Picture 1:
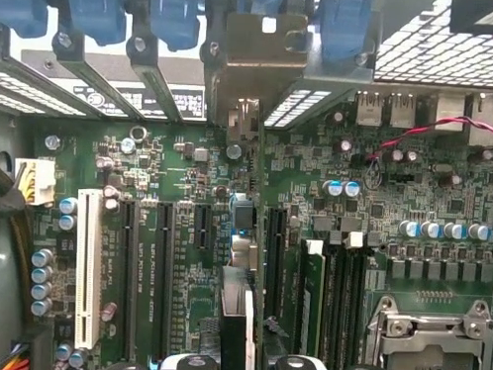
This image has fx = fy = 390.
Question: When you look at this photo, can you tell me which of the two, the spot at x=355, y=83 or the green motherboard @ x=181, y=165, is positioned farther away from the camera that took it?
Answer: The green motherboard @ x=181, y=165, it's more distant.

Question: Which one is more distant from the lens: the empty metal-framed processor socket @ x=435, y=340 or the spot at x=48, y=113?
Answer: the empty metal-framed processor socket @ x=435, y=340

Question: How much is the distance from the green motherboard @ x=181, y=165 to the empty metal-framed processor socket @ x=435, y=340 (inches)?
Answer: I'd say 6.9 inches.

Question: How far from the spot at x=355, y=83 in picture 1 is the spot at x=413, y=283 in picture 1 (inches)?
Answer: Just about 6.1 inches.

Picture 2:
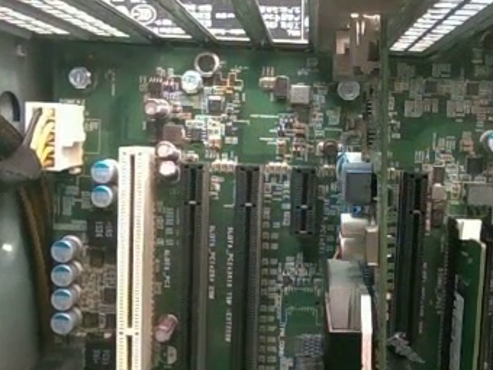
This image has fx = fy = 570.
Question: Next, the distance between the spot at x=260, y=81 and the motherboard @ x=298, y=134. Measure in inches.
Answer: It comes to 0.9 inches.

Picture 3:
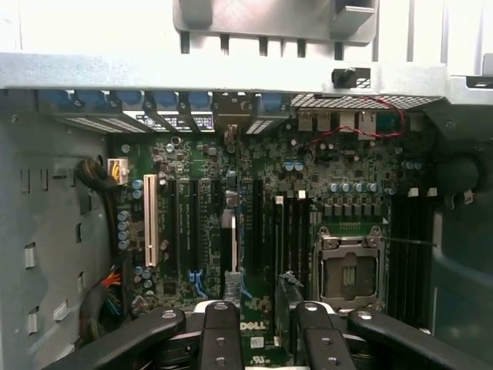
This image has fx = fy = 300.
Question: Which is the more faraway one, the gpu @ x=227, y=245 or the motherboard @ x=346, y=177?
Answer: My answer is the motherboard.

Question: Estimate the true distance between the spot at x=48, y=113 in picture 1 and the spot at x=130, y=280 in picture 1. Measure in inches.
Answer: It's about 3.9 inches.

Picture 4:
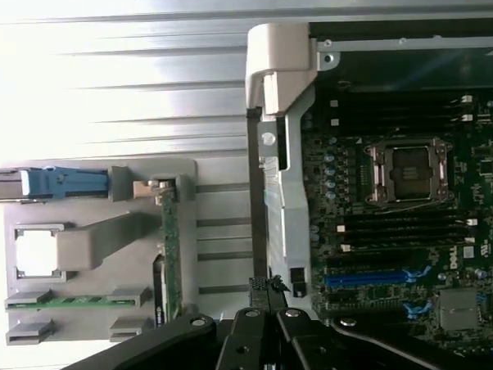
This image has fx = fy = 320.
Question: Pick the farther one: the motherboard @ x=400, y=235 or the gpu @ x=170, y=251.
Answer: The motherboard, by depth.

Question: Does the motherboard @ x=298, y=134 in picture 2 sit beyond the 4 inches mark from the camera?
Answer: Yep

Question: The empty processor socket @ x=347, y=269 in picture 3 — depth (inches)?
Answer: Roughly 12.2 inches.

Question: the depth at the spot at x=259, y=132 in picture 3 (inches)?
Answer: 11.1 inches or so.

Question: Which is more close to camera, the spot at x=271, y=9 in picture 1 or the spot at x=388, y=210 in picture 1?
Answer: The closer one is the spot at x=271, y=9 in picture 1.

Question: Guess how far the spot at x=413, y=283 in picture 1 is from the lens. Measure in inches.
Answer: The camera is 8.9 inches from the spot at x=413, y=283 in picture 1.

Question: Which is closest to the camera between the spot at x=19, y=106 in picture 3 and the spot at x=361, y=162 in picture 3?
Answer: I'd say the spot at x=19, y=106 in picture 3.

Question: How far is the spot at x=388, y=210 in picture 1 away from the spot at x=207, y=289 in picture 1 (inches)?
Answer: I'd say 4.4 inches.

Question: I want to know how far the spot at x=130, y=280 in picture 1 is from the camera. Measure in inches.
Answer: 8.3 inches, roughly.

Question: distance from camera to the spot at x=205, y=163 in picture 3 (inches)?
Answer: I'd say 11.6 inches.

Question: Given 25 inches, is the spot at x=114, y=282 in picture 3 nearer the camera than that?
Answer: Yep

